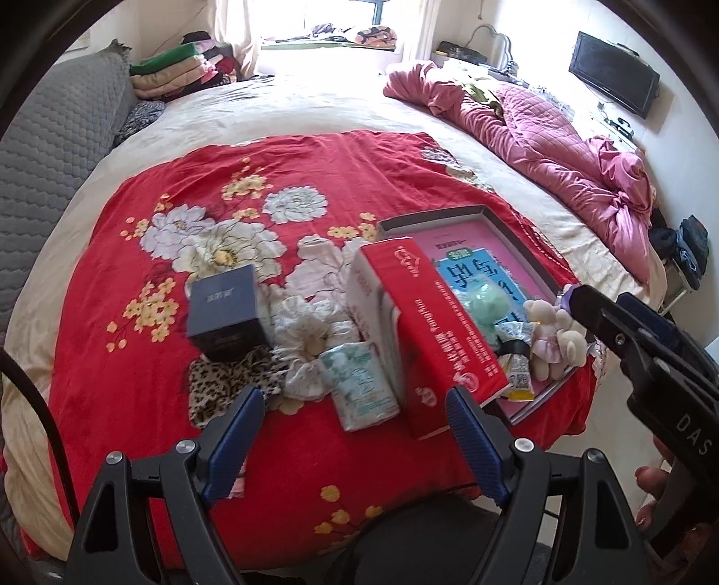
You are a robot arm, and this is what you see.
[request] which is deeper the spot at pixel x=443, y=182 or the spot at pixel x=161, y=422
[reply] The spot at pixel x=443, y=182
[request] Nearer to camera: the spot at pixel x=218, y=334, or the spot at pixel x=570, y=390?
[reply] The spot at pixel x=218, y=334
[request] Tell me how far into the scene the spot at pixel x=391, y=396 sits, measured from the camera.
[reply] ~9.6 in
